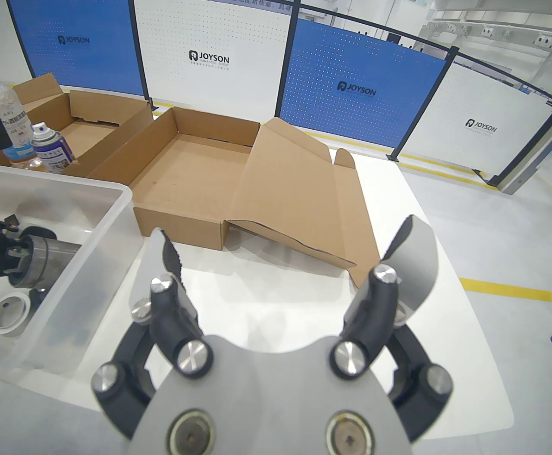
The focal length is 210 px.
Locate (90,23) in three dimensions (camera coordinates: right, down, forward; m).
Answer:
(-1.857, -1.974, 1.802)

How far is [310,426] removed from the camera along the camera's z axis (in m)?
0.047

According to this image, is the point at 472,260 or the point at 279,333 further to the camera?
the point at 472,260

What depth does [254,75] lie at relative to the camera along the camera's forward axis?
2070 millimetres

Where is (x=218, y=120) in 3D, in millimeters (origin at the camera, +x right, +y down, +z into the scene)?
(-134, -235, 486)

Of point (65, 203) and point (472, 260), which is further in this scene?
point (472, 260)

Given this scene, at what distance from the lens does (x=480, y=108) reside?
1946 millimetres

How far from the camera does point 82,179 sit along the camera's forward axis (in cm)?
23.7

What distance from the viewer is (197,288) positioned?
27.3 centimetres

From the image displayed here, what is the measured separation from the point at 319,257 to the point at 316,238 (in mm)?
43

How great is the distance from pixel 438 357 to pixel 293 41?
7.907 feet

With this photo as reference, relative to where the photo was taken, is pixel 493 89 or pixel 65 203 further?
pixel 493 89

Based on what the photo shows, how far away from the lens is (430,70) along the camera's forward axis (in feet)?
5.958

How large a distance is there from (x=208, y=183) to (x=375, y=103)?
2.365m

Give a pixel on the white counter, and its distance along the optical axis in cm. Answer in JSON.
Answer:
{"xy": [388, 194], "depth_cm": 49.1}

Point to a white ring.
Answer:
(13, 307)

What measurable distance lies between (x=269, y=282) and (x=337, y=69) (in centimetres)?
234.2

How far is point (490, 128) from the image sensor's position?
6.758ft

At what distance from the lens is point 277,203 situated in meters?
0.335
